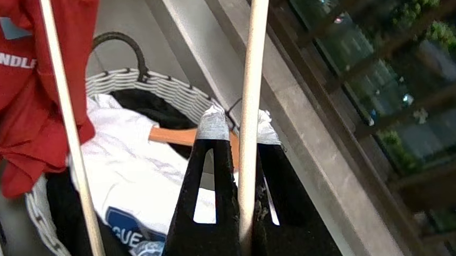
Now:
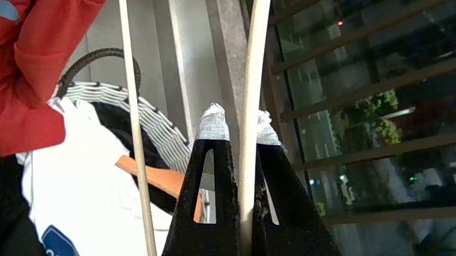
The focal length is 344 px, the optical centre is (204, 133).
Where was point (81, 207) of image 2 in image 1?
[130, 183]
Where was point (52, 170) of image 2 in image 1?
[94, 160]
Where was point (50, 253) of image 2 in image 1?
[116, 230]
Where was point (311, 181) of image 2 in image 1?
[351, 93]
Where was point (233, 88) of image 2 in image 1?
[241, 36]
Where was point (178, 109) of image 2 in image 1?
[202, 80]
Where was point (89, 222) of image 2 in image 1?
[141, 193]
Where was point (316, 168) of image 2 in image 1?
[352, 78]
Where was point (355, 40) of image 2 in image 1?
out of view
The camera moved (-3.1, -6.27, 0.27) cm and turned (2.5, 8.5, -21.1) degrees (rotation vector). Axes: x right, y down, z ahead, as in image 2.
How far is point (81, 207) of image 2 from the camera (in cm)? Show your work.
In image 1: (130, 183)
Lens distortion: small
With the camera's turn undone = (130, 183) rotated by (-2.5, -8.5, 21.1) degrees = (58, 160)
Shift in y = 160 - 207 = -47 px
Pixels from centre = 160 - 133 = 27 px
Depth = (focal length * move down - pixels from centre * move ahead) / shift = (344 * (-6.27) - 27 * 0.27) / (-47) = (-2156.88 - 7.29) / (-47) = -2164.17 / (-47) = 46.0 cm
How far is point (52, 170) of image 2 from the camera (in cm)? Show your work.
In image 1: (94, 160)
Lens distortion: small
With the camera's turn undone = (94, 160) rotated by (-2.5, -8.5, 21.1) degrees = (30, 123)
Shift in y = 123 - 170 = -47 px
Pixels from centre = 123 - 133 = -10 px
Depth = (focal length * move down - pixels from centre * move ahead) / shift = (344 * (-6.27) - (-10) * 0.27) / (-47) = (-2156.88 - (-2.7)) / (-47) = -2154.18 / (-47) = 45.8 cm
